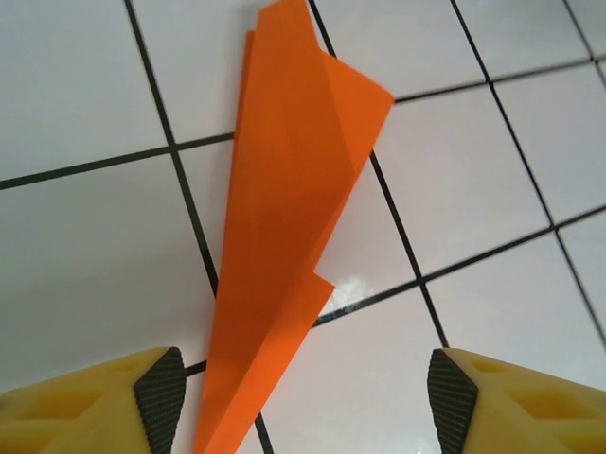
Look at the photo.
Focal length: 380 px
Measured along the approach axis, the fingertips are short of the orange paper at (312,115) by 0.105 meters.
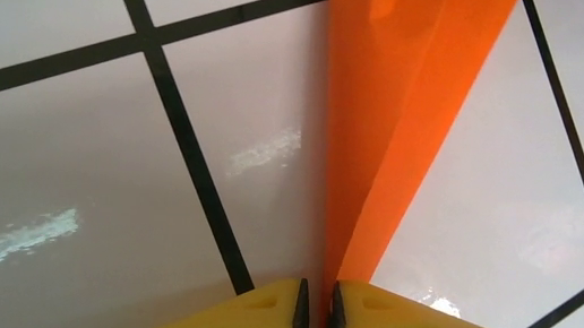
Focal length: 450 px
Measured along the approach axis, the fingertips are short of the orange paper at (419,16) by 0.034 meters.
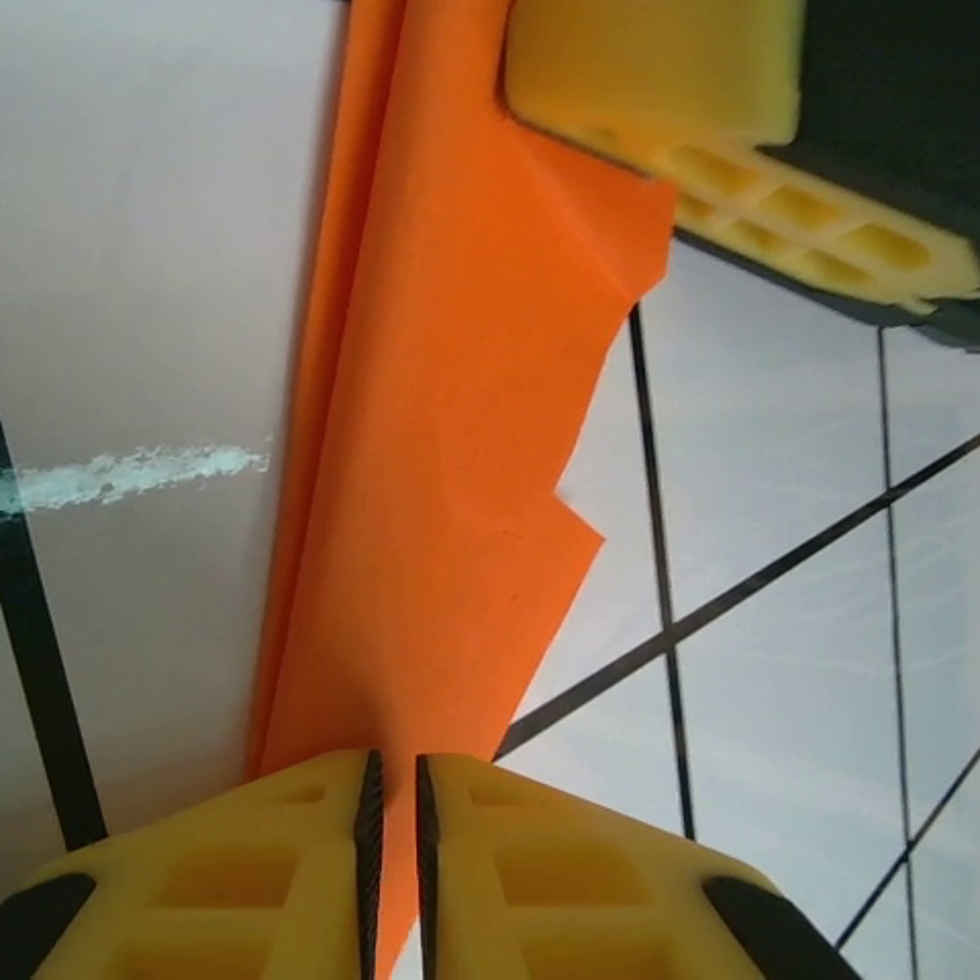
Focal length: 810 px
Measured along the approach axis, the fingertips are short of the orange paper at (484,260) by 0.037 meters.
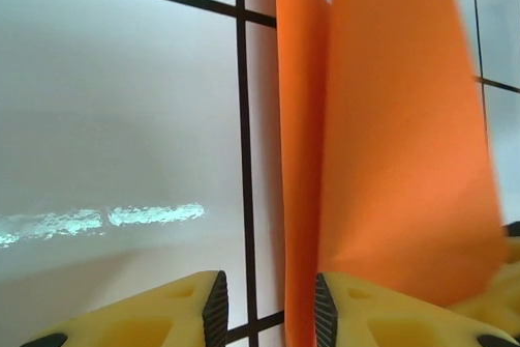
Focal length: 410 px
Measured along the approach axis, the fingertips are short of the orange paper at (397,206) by 0.026 meters.
